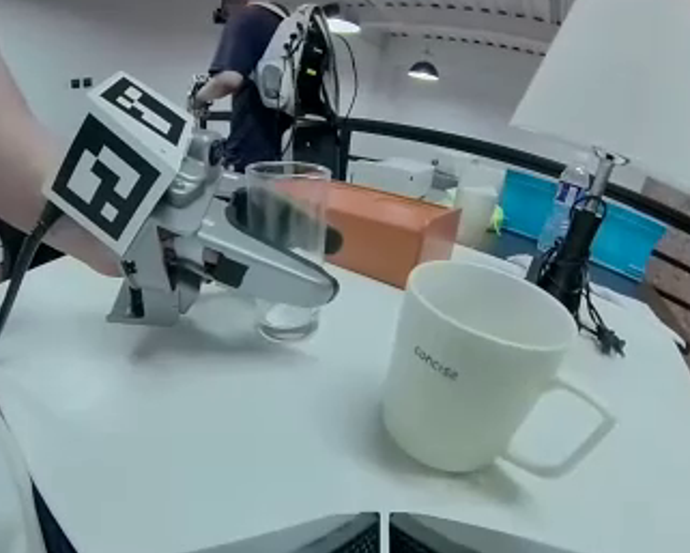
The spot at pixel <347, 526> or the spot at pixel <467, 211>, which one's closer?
The spot at pixel <347, 526> is the nearer one.
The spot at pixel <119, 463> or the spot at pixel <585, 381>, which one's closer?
The spot at pixel <119, 463> is the nearer one.
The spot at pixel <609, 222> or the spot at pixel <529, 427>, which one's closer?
The spot at pixel <529, 427> is the nearer one.
